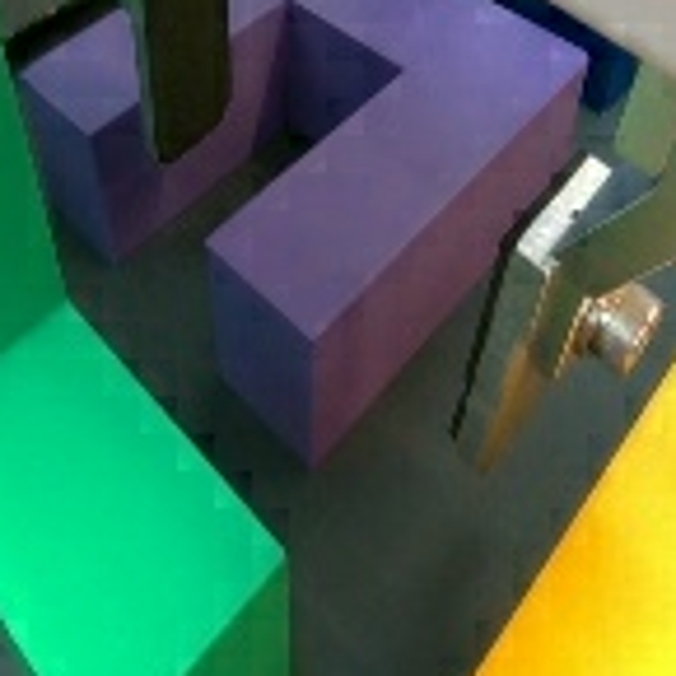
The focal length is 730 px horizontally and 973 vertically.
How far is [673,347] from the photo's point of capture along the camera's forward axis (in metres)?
0.177

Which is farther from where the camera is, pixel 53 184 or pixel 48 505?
pixel 53 184

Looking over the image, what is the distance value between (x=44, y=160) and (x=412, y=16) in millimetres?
100

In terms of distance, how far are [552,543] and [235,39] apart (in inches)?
4.68

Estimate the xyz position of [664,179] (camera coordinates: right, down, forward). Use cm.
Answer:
(4.2, -1.5, 10.0)

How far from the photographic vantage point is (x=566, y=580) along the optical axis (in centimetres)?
10.1

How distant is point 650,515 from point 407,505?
0.054 meters

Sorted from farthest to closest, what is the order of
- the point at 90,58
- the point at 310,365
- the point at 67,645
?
1. the point at 90,58
2. the point at 310,365
3. the point at 67,645

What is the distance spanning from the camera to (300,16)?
19.7 centimetres

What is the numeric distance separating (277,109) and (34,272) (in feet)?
0.386

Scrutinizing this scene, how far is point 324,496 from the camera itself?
0.496 ft

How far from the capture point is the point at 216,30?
171 mm

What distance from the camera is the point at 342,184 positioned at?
0.514 ft

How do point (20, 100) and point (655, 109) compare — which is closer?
point (655, 109)

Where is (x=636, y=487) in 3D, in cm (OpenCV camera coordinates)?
(4.4, 1.7, 11.0)

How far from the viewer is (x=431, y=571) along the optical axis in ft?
0.469

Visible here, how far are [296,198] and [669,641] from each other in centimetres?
9.2

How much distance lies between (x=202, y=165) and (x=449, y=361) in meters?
0.078

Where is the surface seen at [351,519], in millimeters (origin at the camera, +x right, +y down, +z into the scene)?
(3, 28, 149)

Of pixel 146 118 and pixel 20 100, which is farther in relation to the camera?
pixel 20 100

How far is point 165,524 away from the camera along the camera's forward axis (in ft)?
0.308

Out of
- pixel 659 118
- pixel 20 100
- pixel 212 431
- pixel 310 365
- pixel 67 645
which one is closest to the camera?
pixel 67 645

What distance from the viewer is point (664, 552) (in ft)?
0.342
